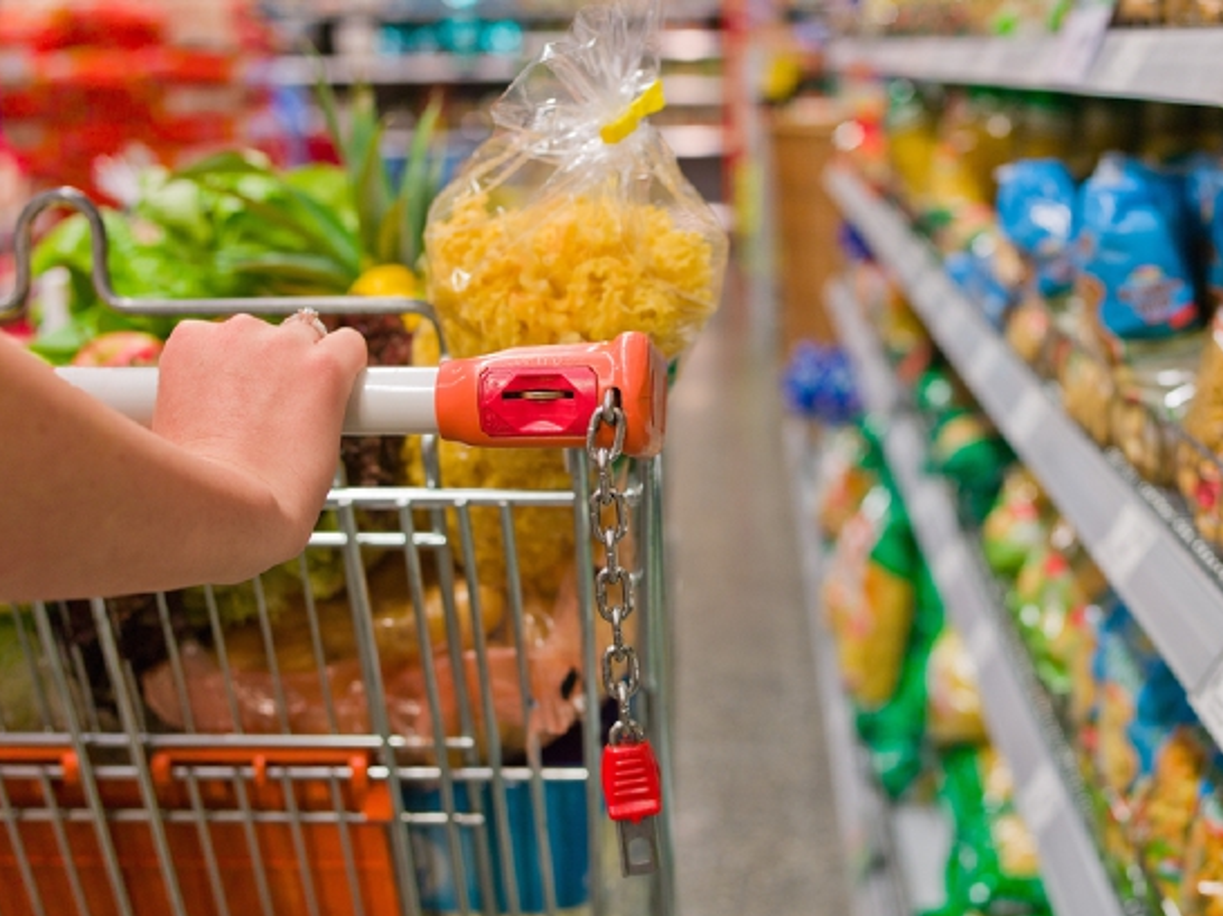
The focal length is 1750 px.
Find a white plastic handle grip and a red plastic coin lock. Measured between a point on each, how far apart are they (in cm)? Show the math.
White plastic handle grip: pixel (363, 413), depth ~ 72.4 cm
Red plastic coin lock: pixel (554, 395), depth ~ 71.6 cm
Gap across the image ~ 8.0 cm
Depth gap = 72.4 - 71.6 = 0.8 cm
Straight-line distance = sqrt(gap across the image**2 + depth gap**2) = sqrt(8.0**2 + 0.8**2) = 8.0 cm
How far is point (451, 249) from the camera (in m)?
0.848
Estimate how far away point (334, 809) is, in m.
0.883
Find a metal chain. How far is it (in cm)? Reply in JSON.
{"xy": [612, 569], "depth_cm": 71.3}
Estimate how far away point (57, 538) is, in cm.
56.7
